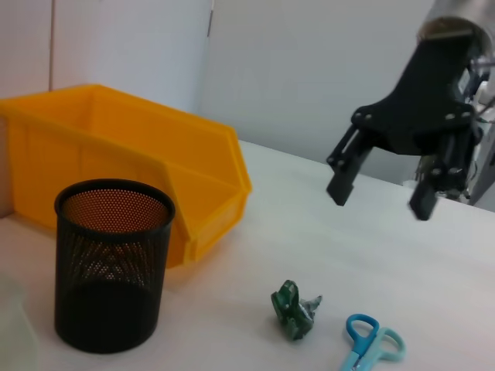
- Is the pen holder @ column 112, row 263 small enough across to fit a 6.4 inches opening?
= yes
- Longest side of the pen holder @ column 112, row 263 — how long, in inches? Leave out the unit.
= 5.1
